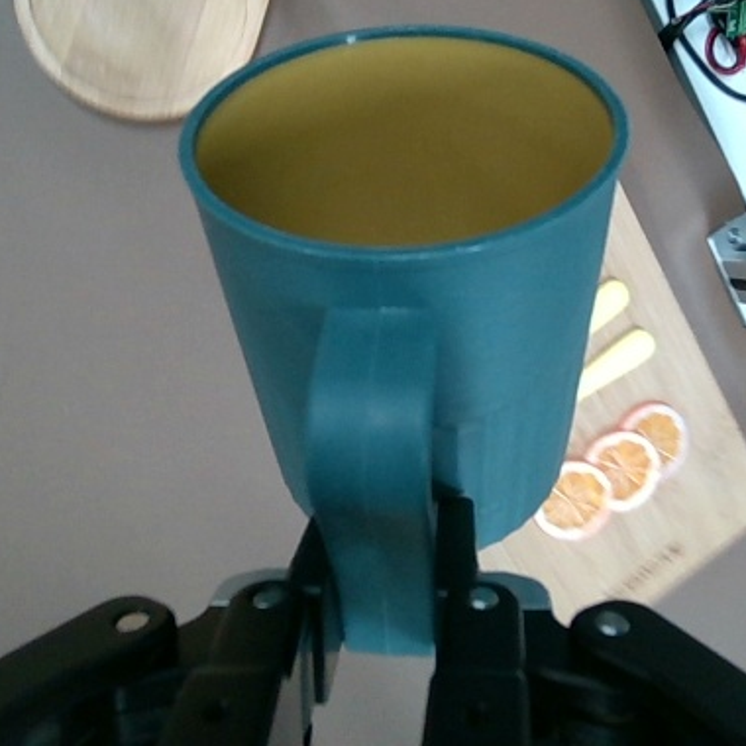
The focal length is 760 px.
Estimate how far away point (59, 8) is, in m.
0.431
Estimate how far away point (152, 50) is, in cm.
44.6
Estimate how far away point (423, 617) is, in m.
0.131
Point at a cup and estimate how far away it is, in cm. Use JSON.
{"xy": [401, 185], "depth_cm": 18.9}
